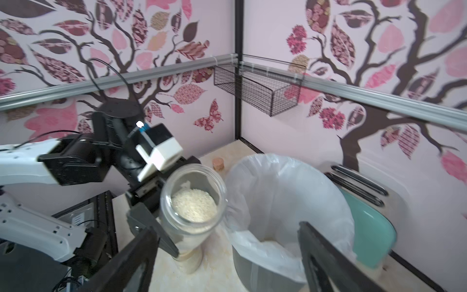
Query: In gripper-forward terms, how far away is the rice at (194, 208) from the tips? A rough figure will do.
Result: Estimated 10 centimetres.
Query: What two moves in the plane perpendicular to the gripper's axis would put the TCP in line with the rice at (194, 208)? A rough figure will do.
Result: Go 5 centimetres left and 9 centimetres down.
